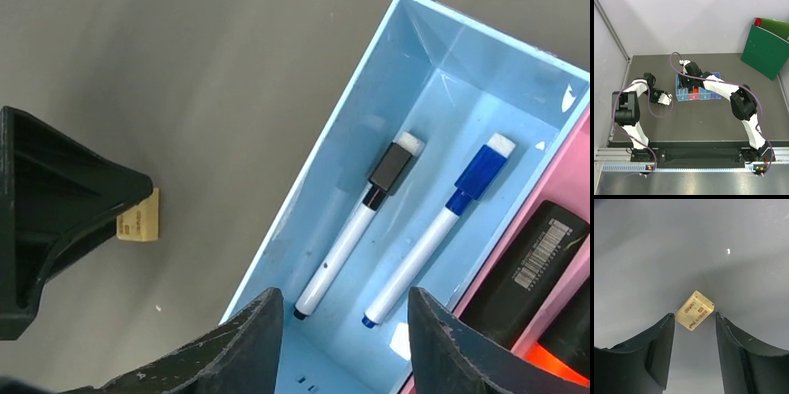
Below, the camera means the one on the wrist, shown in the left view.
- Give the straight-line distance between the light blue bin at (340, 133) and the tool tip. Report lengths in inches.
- about 2.5 inches
